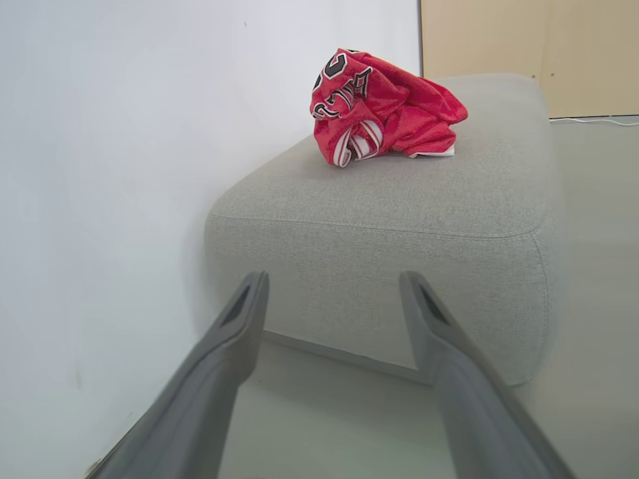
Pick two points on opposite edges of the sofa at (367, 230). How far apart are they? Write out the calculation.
Actual size ≈ 51.0 cm
Edges: (204, 230), (565, 230)
Size in the image = 565 − 204 = 361 px
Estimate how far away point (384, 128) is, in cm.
47.6
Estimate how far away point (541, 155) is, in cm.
47.8
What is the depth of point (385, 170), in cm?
46.2
